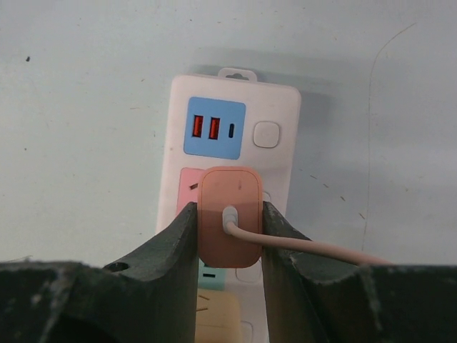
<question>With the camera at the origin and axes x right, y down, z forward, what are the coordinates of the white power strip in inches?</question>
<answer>(0.0, -1.1, 7.2)</answer>
